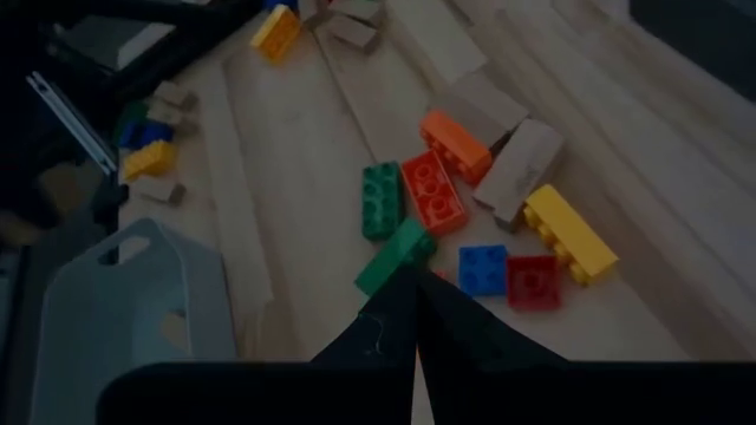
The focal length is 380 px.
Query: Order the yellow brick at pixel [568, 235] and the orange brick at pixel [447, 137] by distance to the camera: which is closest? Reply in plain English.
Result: I'd say the yellow brick.
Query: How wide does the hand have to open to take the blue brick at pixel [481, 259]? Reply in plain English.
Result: Approximately 3.1 centimeters.
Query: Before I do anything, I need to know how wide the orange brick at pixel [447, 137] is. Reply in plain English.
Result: That'd be about 2.6 centimeters.
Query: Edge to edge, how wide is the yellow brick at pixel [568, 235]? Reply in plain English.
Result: Probably around 2.7 centimeters.
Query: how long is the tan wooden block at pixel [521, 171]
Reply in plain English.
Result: 7.8 centimeters or so.
